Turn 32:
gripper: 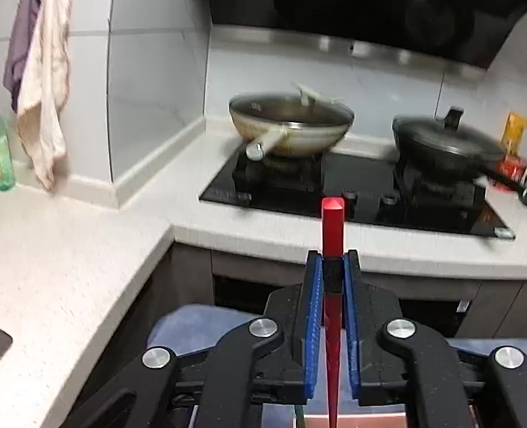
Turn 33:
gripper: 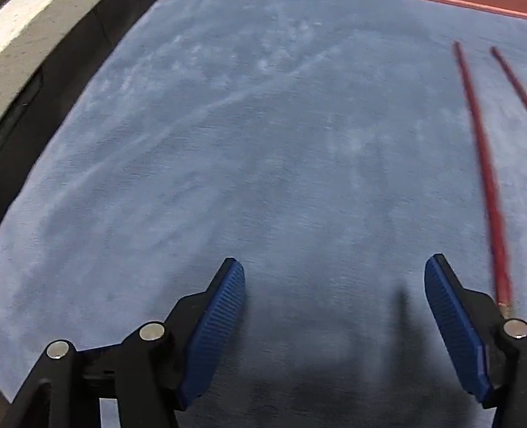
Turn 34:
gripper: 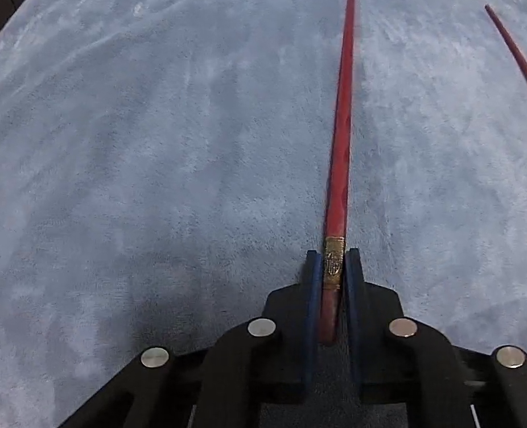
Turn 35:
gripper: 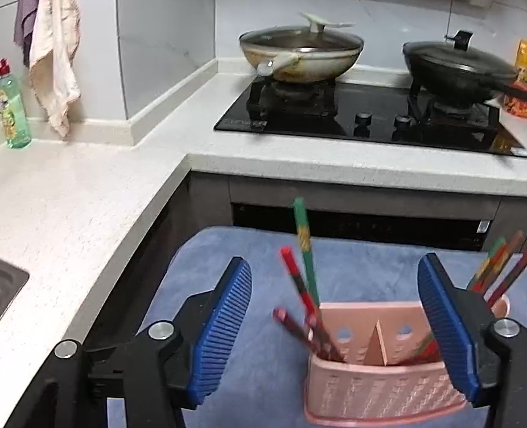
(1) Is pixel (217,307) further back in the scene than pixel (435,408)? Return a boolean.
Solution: False
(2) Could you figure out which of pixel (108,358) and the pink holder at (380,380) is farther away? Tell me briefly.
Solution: Probably the pink holder at (380,380).
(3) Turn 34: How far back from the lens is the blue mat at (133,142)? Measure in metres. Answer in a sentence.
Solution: It's 0.157m away.
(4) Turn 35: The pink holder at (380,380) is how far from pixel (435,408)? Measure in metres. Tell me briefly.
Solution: Straight line: 0.124m.
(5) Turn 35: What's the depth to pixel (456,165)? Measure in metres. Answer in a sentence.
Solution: That's 0.633m.
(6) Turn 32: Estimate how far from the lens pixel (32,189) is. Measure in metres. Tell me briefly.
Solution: 0.738m or so.
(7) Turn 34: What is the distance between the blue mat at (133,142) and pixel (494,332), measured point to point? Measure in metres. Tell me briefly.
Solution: Just about 0.185m.
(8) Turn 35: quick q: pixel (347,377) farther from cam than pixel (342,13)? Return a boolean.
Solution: False
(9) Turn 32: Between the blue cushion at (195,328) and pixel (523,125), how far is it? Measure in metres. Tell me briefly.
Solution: Approximately 1.186m.
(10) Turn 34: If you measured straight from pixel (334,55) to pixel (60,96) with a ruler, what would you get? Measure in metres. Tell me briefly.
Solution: Around 0.160m, point to point.
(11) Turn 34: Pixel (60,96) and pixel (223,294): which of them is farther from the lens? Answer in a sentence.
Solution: Pixel (60,96), it's more distant.
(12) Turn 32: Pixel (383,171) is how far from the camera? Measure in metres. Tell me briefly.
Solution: Roughly 0.999m from the viewpoint.
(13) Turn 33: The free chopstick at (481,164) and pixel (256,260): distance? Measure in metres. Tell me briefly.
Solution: Roughly 0.134m in a straight line.
